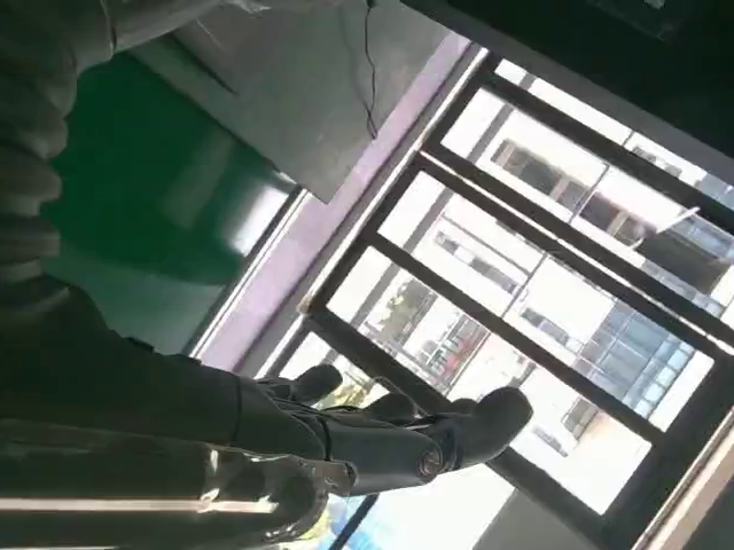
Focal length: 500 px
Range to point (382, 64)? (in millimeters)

Somewhere near 698 millimeters.

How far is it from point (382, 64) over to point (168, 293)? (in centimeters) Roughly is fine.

43 centimeters

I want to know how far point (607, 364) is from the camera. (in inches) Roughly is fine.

The depth is 86 inches.

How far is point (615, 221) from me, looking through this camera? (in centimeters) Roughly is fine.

227 centimeters, roughly.

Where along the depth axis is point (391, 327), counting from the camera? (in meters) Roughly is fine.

About 2.51 meters from the camera.

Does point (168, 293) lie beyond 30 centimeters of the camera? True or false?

True.

